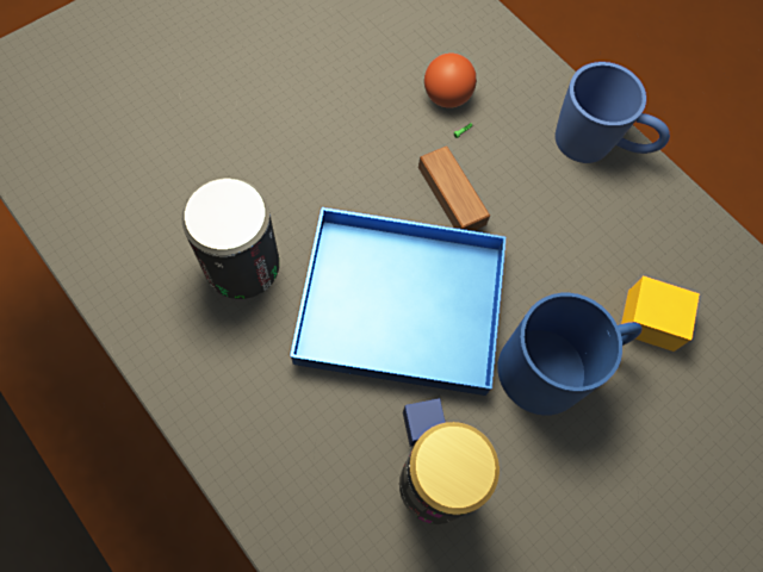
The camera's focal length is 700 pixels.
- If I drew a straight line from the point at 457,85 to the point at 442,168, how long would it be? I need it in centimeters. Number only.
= 9
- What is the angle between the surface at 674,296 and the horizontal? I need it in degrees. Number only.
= 0
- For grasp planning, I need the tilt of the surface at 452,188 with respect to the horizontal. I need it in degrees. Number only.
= 0
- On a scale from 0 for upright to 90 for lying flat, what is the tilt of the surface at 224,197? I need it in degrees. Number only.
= 90
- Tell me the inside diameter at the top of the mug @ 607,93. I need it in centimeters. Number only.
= 7
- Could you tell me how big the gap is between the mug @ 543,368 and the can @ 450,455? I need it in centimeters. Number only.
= 7
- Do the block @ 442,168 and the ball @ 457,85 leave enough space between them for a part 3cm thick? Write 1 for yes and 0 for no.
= 1
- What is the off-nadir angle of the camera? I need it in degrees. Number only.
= 22
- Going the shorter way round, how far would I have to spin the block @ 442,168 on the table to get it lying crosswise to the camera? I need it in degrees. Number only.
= 63
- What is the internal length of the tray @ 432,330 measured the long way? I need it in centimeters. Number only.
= 18
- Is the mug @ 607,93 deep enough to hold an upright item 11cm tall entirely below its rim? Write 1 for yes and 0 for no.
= 0
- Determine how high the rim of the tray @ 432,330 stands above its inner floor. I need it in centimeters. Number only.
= 3
